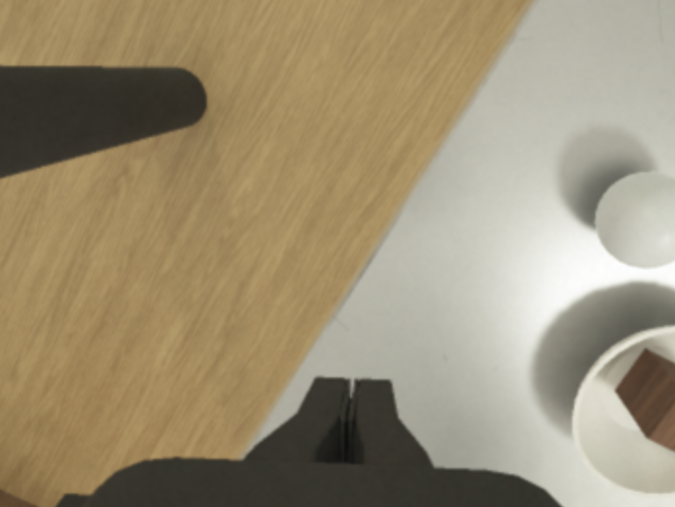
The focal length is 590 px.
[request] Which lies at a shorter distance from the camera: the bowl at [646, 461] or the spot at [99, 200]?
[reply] bowl at [646, 461]
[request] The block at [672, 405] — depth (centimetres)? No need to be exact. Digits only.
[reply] 30
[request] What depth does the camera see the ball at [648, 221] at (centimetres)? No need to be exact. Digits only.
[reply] 28
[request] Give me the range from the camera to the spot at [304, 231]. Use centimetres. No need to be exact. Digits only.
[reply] 99
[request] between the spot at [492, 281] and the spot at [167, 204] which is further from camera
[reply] spot at [167, 204]
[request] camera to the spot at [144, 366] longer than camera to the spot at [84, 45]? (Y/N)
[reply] Y
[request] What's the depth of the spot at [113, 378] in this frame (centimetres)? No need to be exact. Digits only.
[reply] 110
